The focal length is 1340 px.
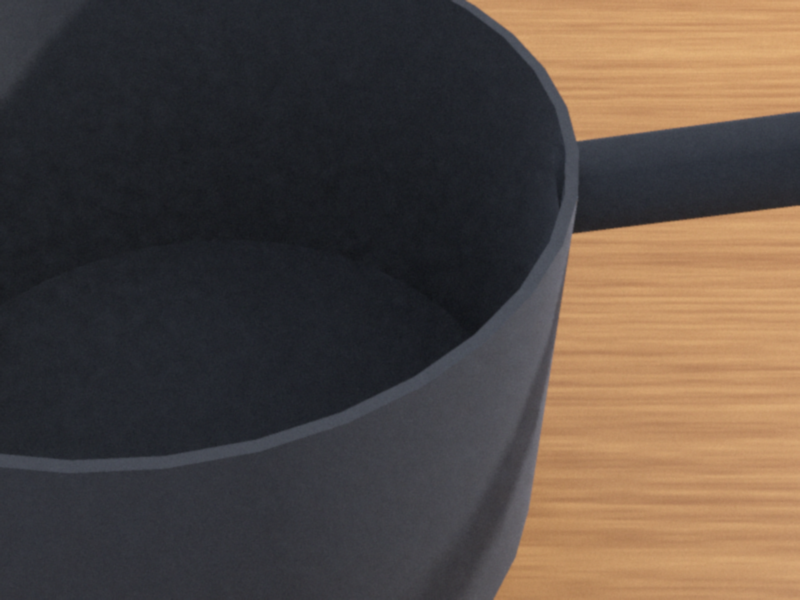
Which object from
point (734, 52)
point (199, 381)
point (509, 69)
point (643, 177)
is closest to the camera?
point (643, 177)

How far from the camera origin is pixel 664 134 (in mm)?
313

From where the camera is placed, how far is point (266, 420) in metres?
0.400

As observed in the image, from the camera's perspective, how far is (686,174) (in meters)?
0.307

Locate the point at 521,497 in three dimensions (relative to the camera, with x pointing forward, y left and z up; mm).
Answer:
(346, -31, -51)

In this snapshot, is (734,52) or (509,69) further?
(734,52)

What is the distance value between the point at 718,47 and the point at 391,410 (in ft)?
1.153

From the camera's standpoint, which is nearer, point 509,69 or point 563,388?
point 509,69

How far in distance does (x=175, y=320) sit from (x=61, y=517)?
181mm

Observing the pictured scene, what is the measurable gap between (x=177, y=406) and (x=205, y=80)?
0.102m

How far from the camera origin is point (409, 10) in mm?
376

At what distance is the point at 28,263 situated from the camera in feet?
1.428

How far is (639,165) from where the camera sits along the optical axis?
0.309 m

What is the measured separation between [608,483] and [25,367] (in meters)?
0.182

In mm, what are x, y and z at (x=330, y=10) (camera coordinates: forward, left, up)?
(392, 20, 85)

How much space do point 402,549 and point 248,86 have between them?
0.591 feet

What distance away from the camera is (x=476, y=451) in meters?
0.292

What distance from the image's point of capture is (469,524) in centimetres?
31.1

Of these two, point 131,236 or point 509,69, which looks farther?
point 131,236

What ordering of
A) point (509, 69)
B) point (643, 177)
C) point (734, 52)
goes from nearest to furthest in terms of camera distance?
1. point (643, 177)
2. point (509, 69)
3. point (734, 52)

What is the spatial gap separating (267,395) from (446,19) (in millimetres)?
125

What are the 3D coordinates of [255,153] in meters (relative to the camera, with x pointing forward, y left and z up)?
(0.434, 0.047, 0.048)

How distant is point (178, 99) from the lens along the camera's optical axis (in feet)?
1.380
